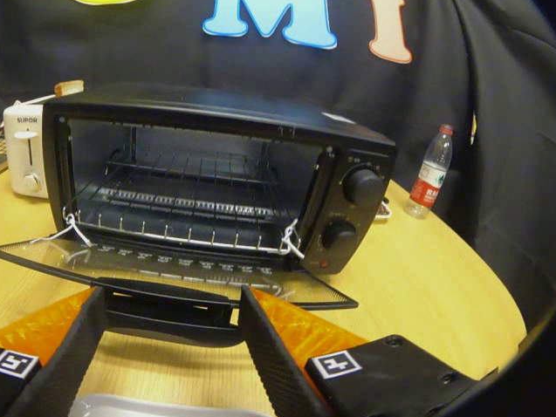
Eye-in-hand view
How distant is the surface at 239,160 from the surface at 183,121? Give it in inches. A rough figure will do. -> 10 inches
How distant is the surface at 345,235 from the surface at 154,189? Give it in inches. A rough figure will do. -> 10 inches
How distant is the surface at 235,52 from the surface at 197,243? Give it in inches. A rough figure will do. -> 22 inches
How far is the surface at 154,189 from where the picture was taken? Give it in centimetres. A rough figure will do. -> 36 centimetres
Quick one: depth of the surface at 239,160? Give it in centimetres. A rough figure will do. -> 46 centimetres
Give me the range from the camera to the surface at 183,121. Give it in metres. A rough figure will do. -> 0.20 metres
